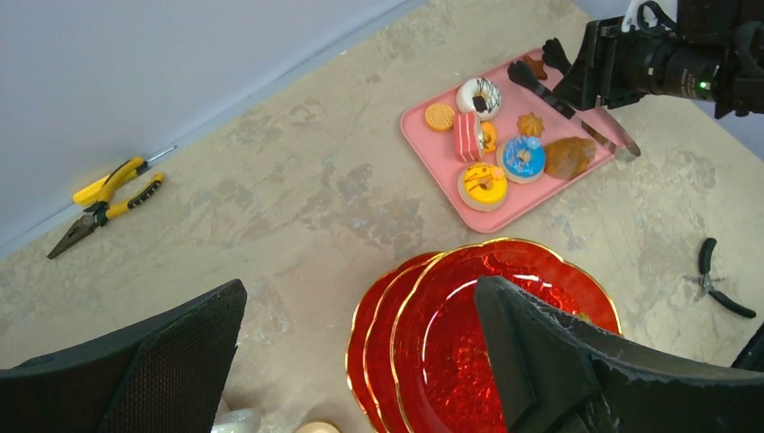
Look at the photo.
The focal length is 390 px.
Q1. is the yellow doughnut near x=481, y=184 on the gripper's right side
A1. Yep.

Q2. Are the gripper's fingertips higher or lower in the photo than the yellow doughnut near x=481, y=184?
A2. Lower.

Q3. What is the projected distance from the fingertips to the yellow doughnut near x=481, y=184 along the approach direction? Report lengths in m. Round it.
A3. 0.31

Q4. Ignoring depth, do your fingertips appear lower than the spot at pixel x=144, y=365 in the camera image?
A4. Nope.

